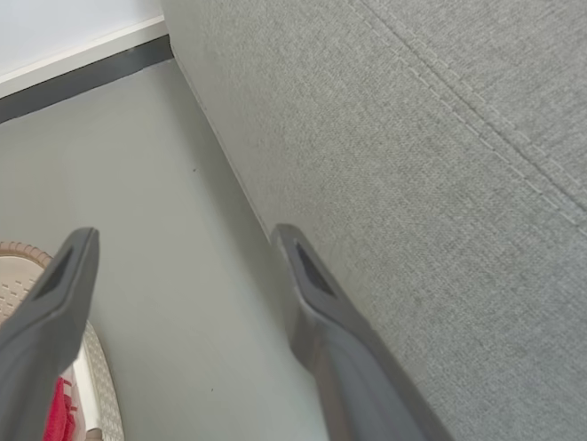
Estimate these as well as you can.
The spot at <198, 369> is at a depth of 41.9 centimetres.
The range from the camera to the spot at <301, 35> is 22.4 centimetres.
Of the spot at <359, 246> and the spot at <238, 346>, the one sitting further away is the spot at <238, 346>.
